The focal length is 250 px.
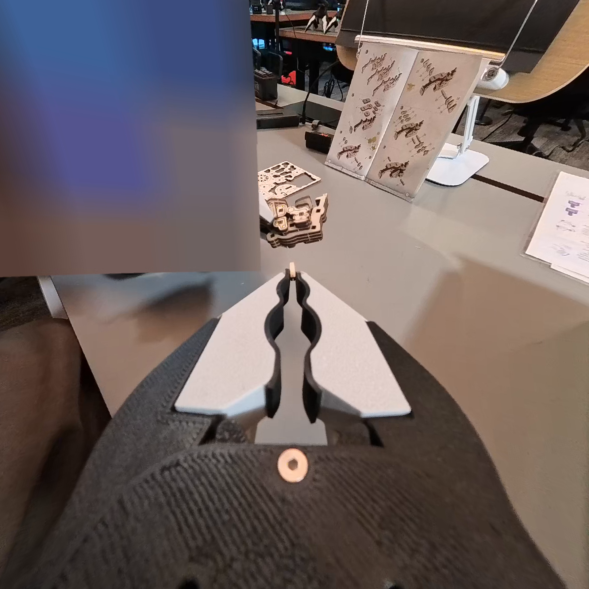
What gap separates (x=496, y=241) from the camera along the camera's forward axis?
1.040 ft

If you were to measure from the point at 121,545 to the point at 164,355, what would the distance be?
0.653 feet

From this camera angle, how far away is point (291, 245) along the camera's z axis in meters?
0.185

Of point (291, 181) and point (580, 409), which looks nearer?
point (580, 409)

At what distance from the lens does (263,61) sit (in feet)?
6.159

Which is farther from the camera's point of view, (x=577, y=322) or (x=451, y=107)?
(x=451, y=107)

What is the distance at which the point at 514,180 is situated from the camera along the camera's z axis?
41.7cm

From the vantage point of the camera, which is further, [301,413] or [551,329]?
[551,329]

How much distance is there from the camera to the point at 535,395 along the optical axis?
19.7 cm

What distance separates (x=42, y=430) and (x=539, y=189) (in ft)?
2.154

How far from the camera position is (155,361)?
21.5 centimetres

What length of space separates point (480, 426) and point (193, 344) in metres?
0.215

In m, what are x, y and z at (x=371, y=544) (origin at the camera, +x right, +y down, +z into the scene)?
(0.013, 0.041, 0.040)

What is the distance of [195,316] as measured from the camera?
24.4 cm

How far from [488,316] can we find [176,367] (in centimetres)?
28.4

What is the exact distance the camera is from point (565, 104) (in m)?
1.458

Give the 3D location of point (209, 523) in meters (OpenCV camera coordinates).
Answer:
(-0.015, 0.039, 0.042)

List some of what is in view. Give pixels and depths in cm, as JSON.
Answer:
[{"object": "punched-out wooden part sheet", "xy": [288, 180], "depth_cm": 41.4}, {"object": "folded instruction sheet", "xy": [398, 127], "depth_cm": 35.9}, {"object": "grey table", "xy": [398, 286], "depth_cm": 26.9}, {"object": "white stand", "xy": [459, 162], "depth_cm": 45.1}]
